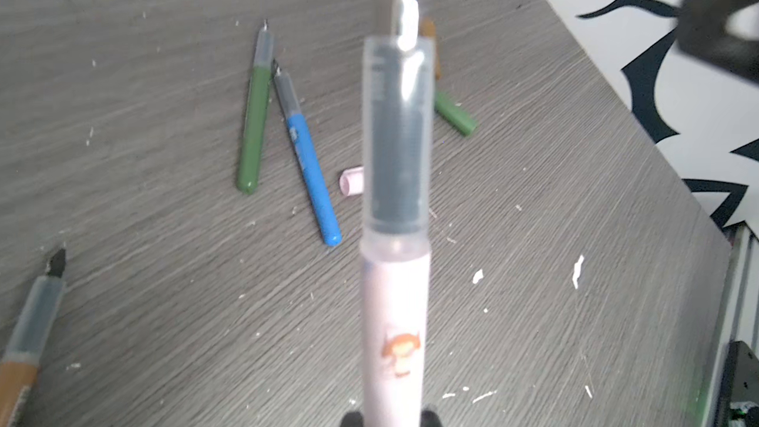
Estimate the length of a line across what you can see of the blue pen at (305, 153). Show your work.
Real span ~ 12.3 cm
Edges: (276, 62), (335, 245)
Span in the image = sqrt((335 - 276)**2 + (245 - 62)**2) = 192 px
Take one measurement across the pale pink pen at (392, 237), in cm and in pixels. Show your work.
Real span ~ 1.0 cm
Edges: (362, 237), (428, 238)
Span in the image = sqrt((428 - 362)**2 + (238 - 237)**2) = 66 px
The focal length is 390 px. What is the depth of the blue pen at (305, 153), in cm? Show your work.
Depth = focal length * real span / span in the image = 390 * 12.3 / 192 = 25.0 cm
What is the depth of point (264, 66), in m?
0.249
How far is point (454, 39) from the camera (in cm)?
38.2
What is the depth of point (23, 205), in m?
0.170
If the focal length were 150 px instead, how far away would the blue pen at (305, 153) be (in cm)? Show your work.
Depth = focal length * real span / span in the image = 150 * 12.3 / 192 = 9.6 cm
